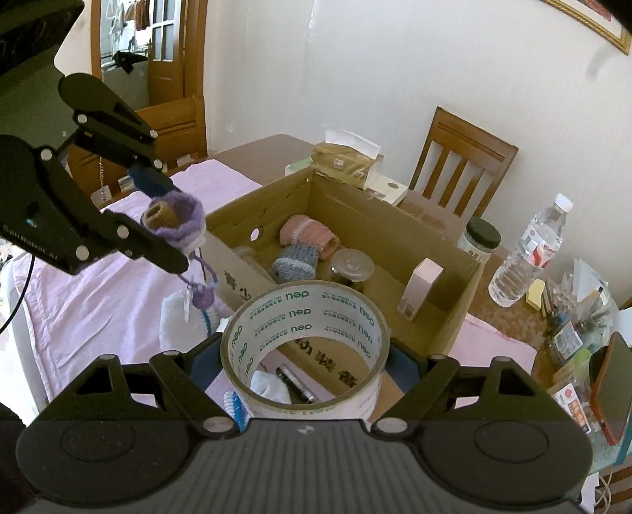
Operator: From this vantage point, how far off is the pink cloth at (98, 292)? Answer "None" if you can't see it.
Robot: 34 cm.
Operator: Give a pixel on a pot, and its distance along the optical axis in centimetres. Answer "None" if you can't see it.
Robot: None
Operator: depth of the spot at (401, 112)
Robot: The depth is 116 cm.
